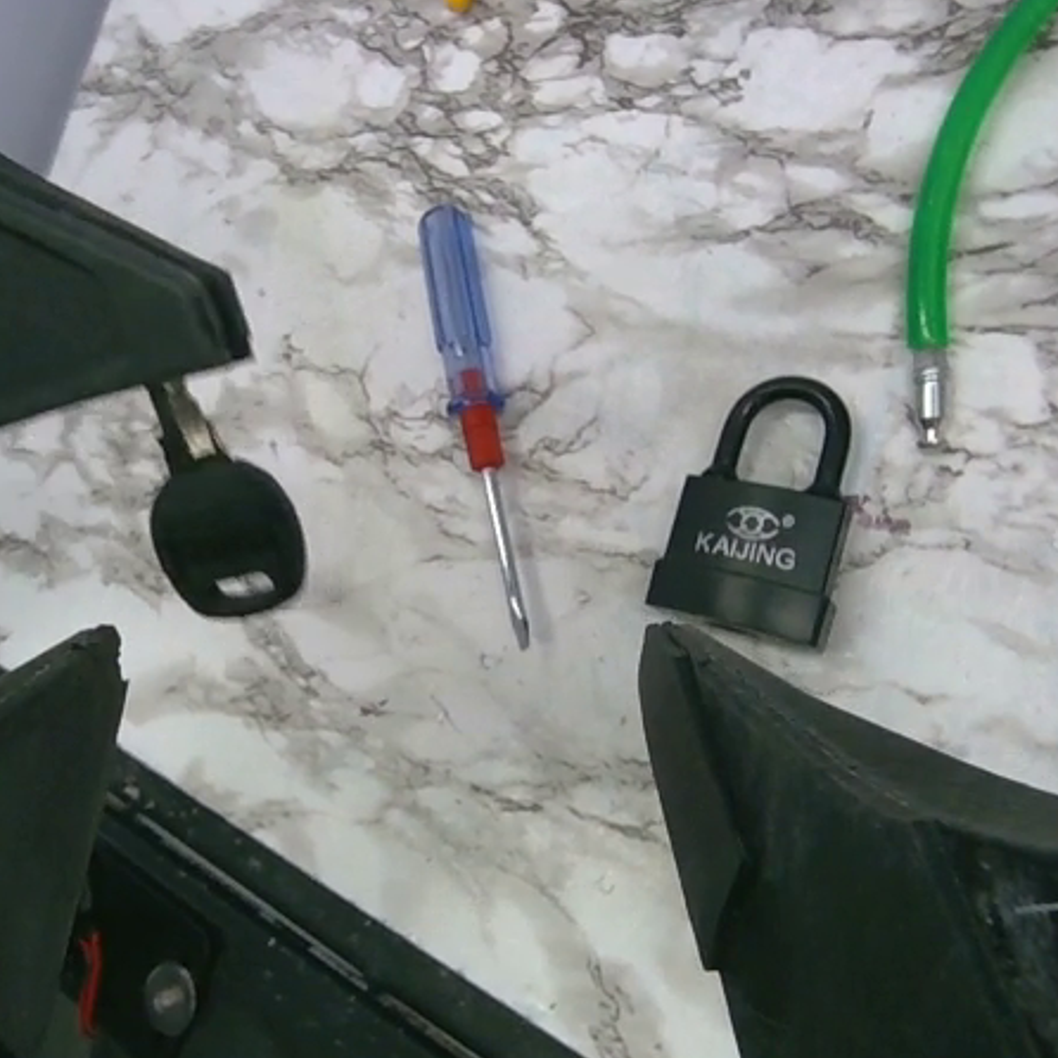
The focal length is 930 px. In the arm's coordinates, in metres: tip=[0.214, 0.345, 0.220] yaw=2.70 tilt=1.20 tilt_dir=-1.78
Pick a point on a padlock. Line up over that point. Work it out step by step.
Padlock: pixel (750, 561)
Going straight down, the gripper lands at: (718, 717)
Offset right in the image ~ 0.022 m
Offset up in the image ~ 0.047 m
Image right, in the arm's axes = (cos(yaw), sin(yaw)) = (cos(2.70), sin(2.70)) = (-0.904, 0.427)
Image up, in the arm's axes = (-sin(yaw), cos(yaw)) = (-0.427, -0.904)
Move = offset right * image right + offset up * image up = 0.022 * (-0.904, 0.427) + 0.047 * (-0.427, -0.904) = (-0.040, -0.033) m
New position = tip + move = (0.214, 0.345) + (-0.040, -0.033) = (0.174, 0.312) m
Length of the move = sqrt((-0.040)**2 + (-0.033)**2) = 0.052 m
Lined up before moving (within 0.02 m)? 0.052 >= 0.02, so no
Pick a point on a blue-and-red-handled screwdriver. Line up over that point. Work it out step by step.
Blue-and-red-handled screwdriver: pixel (454, 288)
Going straight down, the gripper lands at: (718, 717)
Offset right in the image ~ -0.085 m
Offset up in the image ~ 0.177 m
Image right, in the arm's axes = (cos(yaw), sin(yaw)) = (cos(2.70), sin(2.70)) = (-0.904, 0.427)
Image up, in the arm's axes = (-sin(yaw), cos(yaw)) = (-0.427, -0.904)
Move = offset right * image right + offset up * image up = -0.085 * (-0.904, 0.427) + 0.177 * (-0.427, -0.904) = (0.001, -0.196) m
New position = tip + move = (0.214, 0.345) + (0.001, -0.196) = (0.215, 0.149) m
Length of the move = sqrt(0.001**2 + (-0.196)**2) = 0.196 m
Lined up before moving (within 0.02 m)? 0.196 >= 0.02, so no
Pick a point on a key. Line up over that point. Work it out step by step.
Key: pixel (228, 537)
Going straight down, the gripper lands at: (718, 717)
Offset right in the image ~ -0.024 m
Offset up in the image ~ 0.020 m
Image right, in the arm's axes = (cos(yaw), sin(yaw)) = (cos(2.70), sin(2.70)) = (-0.904, 0.427)
Image up, in the arm's axes = (-sin(yaw), cos(yaw)) = (-0.427, -0.904)
Move = offset right * image right + offset up * image up = -0.024 * (-0.904, 0.427) + 0.020 * (-0.427, -0.904) = (0.013, -0.028) m
New position = tip + move = (0.214, 0.345) + (0.013, -0.028) = (0.227, 0.317) m
Length of the move = sqrt(0.013**2 + (-0.028)**2) = 0.031 m
Lined up before moving (within 0.02 m)? 0.031 >= 0.02, so no
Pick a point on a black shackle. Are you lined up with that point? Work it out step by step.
Black shackle: pixel (819, 394)
Going straight down, the gripper lands at: (718, 717)
Offset right in the image ~ 0.047 m
Offset up in the image ~ 0.101 m
Image right, in the arm's axes = (cos(yaw), sin(yaw)) = (cos(2.70), sin(2.70)) = (-0.904, 0.427)
Image up, in the arm's axes = (-sin(yaw), cos(yaw)) = (-0.427, -0.904)
Move = offset right * image right + offset up * image up = 0.047 * (-0.904, 0.427) + 0.101 * (-0.427, -0.904) = (-0.086, -0.071) m
New position = tip + move = (0.214, 0.345) + (-0.086, -0.071) = (0.128, 0.274) m
Length of the move = sqrt((-0.086)**2 + (-0.071)**2) = 0.112 m
Lined up (within 0.02 m)? 0.112 >= 0.02, so no
